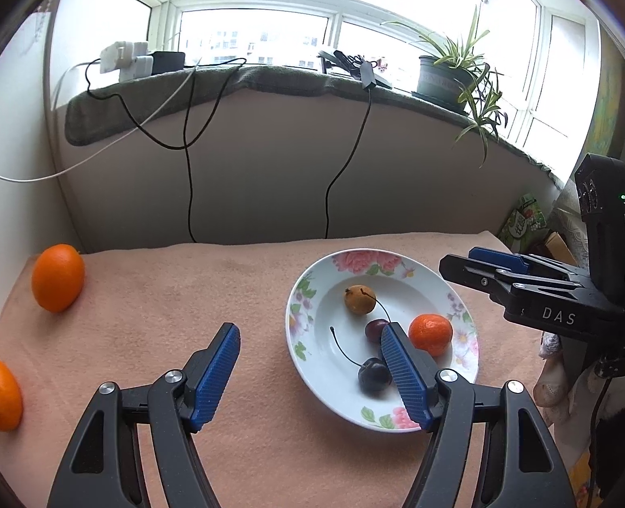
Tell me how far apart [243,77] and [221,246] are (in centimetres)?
22.5

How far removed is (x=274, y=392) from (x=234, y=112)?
33.5 cm

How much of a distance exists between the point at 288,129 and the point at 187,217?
21.3 centimetres

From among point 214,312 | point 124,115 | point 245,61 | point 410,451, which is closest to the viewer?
point 410,451

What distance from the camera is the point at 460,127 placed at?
15.62 inches

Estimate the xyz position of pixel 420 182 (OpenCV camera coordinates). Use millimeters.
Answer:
(221, -148, 461)

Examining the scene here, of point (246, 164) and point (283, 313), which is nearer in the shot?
point (283, 313)

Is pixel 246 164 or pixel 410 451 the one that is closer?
pixel 410 451

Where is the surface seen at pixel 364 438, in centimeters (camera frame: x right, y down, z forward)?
(3.8, 13.4, 14.1)

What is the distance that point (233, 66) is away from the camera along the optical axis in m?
0.263

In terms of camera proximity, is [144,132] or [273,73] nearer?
[144,132]

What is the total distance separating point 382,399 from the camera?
15.6 centimetres

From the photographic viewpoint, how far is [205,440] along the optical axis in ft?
0.407

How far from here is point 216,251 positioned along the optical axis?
26.3 cm

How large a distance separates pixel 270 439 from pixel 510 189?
83.3 centimetres

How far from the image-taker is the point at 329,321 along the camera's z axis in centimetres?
20.7

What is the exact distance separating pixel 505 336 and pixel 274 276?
0.288 metres

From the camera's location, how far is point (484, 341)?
218 mm

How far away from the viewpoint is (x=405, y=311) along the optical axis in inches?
9.17

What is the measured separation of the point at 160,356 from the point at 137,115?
12.43 inches

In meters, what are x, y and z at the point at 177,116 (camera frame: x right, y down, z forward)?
(-0.186, -0.192, 0.269)

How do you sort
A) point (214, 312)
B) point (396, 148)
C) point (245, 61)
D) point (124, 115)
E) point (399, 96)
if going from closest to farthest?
point (214, 312) < point (124, 115) < point (245, 61) < point (399, 96) < point (396, 148)

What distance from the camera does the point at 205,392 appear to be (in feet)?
0.223
